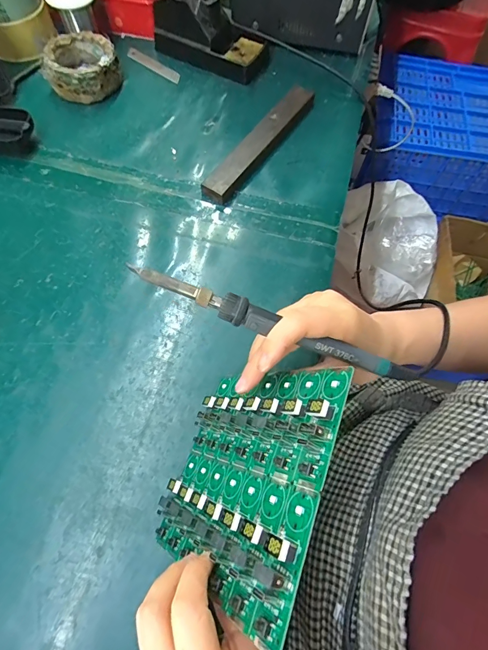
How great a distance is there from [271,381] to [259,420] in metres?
0.039

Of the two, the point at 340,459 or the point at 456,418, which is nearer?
the point at 456,418

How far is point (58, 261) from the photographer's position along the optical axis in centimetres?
36.7

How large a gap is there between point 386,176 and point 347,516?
0.941 m

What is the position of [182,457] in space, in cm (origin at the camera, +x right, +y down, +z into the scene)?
(-5.1, 11.0, 29.8)

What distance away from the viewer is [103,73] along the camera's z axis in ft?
1.436

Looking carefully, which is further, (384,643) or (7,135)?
(7,135)

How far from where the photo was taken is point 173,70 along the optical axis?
0.488m

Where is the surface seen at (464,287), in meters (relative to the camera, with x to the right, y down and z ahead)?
(0.693, -0.118, 1.118)

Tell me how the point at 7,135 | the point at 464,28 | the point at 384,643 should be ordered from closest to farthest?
the point at 384,643, the point at 7,135, the point at 464,28

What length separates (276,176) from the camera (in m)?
0.423

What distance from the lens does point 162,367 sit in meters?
0.330

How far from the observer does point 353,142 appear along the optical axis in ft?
1.468

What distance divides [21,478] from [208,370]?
0.558 ft

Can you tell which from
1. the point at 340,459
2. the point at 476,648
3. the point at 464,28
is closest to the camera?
the point at 476,648

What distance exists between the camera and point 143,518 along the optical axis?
0.281m

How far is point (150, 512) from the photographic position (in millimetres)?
282

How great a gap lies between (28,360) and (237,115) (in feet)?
1.243

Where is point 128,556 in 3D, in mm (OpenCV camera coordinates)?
(-86, 173, 271)

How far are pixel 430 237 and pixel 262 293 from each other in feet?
2.413

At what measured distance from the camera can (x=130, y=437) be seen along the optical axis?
0.303 m

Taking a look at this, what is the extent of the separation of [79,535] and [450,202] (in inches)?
45.50
